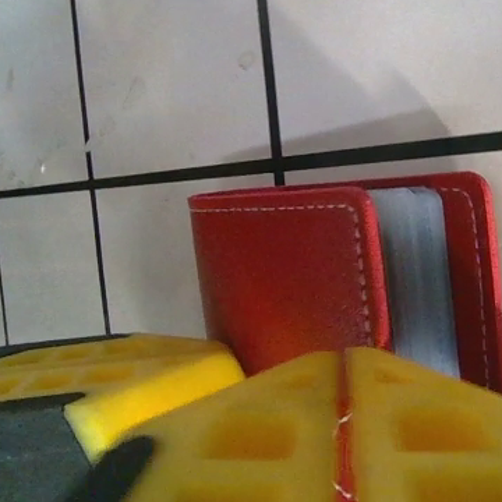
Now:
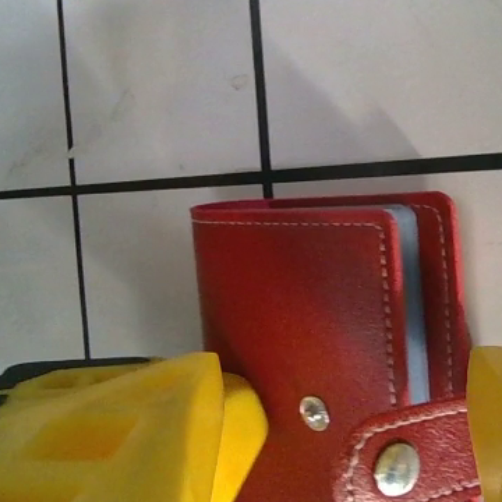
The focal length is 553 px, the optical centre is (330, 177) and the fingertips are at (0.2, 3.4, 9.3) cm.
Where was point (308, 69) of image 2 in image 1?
[320, 40]
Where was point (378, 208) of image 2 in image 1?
[381, 191]
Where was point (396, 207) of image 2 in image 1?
[418, 190]
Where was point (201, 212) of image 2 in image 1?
[199, 201]
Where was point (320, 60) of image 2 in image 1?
[331, 30]
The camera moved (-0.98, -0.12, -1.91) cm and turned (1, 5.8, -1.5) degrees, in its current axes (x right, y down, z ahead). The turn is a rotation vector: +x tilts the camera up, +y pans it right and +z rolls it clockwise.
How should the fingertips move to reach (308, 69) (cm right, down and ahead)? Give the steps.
Match in image 1: (320, 40)
Lens distortion: small
Without the rotation = (320, 40) rotated by (-1, -5.8, 1.5) degrees = (267, 48)
Disparity in x = 267 − 308 = -41 px
Pixels from centre = 267 − 330 = -63 px
Depth = (focal length × move right − pixels from centre × move ahead) / disparity = (553 × (-0.98) − (-63) × (-1.91)) / (-41) = (-541.94 − 120.33) / (-41) = -662.27 / (-41) = 16.2 cm
Right of the camera = (x − centre x) × depth / focal length = (308 − 330) × 16.2 / 553 = -0.6 cm
Down from the camera = (y − centre y) × depth / focal length = (69 − 177) × 16.2 / 553 = -3.2 cm
Offset = (right, down, depth) − fingertips = (-0.6, -3.2, 16.2) − (0.2, 3.4, 9.3) = (-0.8, -6.6, 6.9) cm
Between the fingers? no
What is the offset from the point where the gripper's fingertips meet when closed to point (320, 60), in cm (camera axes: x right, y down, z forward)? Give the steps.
Match in image 1: (331, 30)
Lens distortion: small
Without the rotation = (331, 30) rotated by (-1, -5.8, 1.5) degrees = (279, 39)
Disparity in x = 279 − 320 = -41 px
Pixels from centre = 279 − 330 = -51 px
Depth = (focal length × move right − pixels from centre × move ahead) / disparity = (553 × (-0.98) − (-51) × (-1.91)) / (-41) = (-541.94 − 97.41) / (-41) = -639.35 / (-41) = 15.6 cm
Right of the camera = (x − centre x) × depth / focal length = (320 − 330) × 15.6 / 553 = -0.3 cm
Down from the camera = (y − centre y) × depth / focal length = (60 − 177) × 15.6 / 553 = -3.3 cm
Offset = (right, down, depth) − fingertips = (-0.3, -3.3, 15.6) − (0.2, 3.4, 9.3) = (-0.5, -6.7, 6.3) cm
Between the fingers? no
